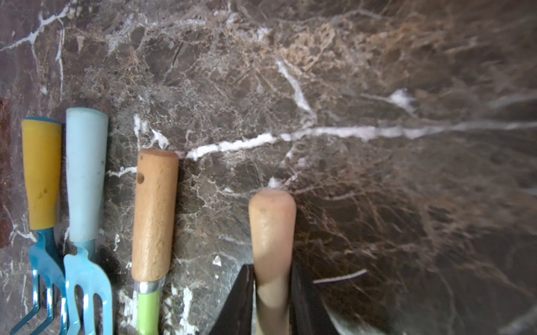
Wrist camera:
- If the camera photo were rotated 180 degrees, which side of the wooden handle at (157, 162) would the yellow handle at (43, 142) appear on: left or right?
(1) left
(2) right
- 2
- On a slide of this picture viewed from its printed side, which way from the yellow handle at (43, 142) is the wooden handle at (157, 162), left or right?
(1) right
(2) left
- 1
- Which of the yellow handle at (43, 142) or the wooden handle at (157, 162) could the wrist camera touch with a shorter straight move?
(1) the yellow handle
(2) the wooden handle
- 2
